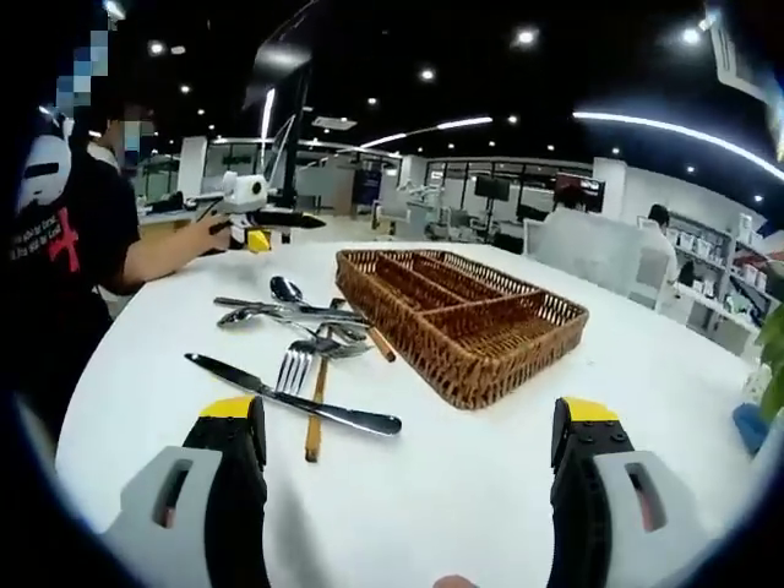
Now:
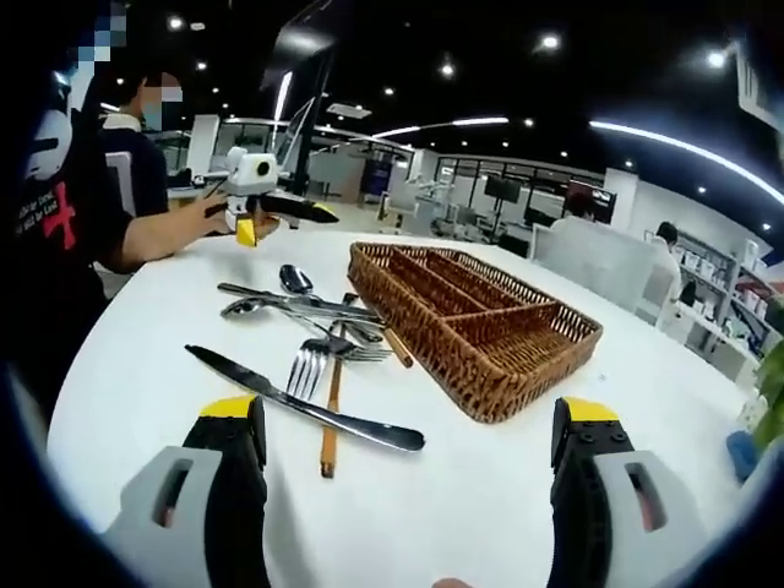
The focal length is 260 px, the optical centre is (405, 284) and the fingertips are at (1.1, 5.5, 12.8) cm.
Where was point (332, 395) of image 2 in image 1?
[318, 389]
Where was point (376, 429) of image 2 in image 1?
[357, 415]
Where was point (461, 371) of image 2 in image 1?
[438, 361]
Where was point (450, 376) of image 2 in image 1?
[429, 367]
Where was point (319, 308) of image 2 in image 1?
[307, 313]
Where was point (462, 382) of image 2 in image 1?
[440, 371]
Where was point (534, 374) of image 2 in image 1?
[508, 358]
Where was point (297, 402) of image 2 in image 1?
[285, 396]
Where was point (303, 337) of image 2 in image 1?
[291, 339]
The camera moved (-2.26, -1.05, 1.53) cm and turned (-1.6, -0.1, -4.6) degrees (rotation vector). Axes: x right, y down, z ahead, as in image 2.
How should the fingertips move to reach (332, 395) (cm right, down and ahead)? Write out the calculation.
Same point in image 1: (318, 389)
Lens distortion: small
With the camera's turn undone = (318, 389) rotated by (1.6, 0.1, 4.6) degrees = (312, 373)
Parallax in y = 373 - 395 = -22 px
Pixels from centre = 373 - 284 = 89 px
Depth = (focal length × move down - pixels from centre × move ahead) / parallax = (260 × (-1.05) - 89 × 1.53) / (-22) = (-273 - 136.17) / (-22) = -409.17 / (-22) = 18.6 cm
Right of the camera ≈ -5.8 cm
Down from the camera ≈ 8.8 cm
From the fingertips = (right, down, depth) - fingertips = (-5.8, 8.8, 18.6) - (1.1, 5.5, 12.8) = (-6.9, 3.3, 5.8) cm
Between the fingers? no
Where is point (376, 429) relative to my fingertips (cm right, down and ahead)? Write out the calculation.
Same point in image 1: (357, 415)
Lens distortion: too large to triangulate
Estimated depth ≈ 15.2 cm
Right of the camera ≈ -1.9 cm
Down from the camera ≈ 9.6 cm
From the fingertips = (right, down, depth) - fingertips = (-1.9, 9.6, 15.2) - (1.1, 5.5, 12.8) = (-3.0, 4.1, 2.4) cm
Between the fingers? no
